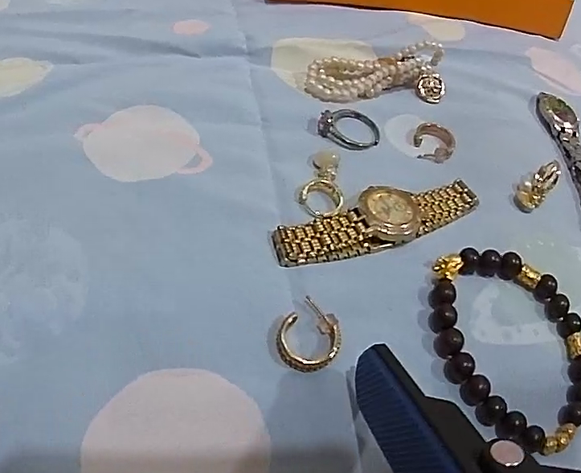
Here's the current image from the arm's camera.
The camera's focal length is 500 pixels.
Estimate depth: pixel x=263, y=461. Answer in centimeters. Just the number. 11.4
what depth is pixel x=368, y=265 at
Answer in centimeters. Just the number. 15.4
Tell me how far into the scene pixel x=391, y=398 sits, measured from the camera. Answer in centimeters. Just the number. 10.3
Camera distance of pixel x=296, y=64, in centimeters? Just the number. 21.2
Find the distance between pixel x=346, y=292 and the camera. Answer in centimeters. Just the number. 14.7
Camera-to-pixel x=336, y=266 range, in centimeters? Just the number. 15.2
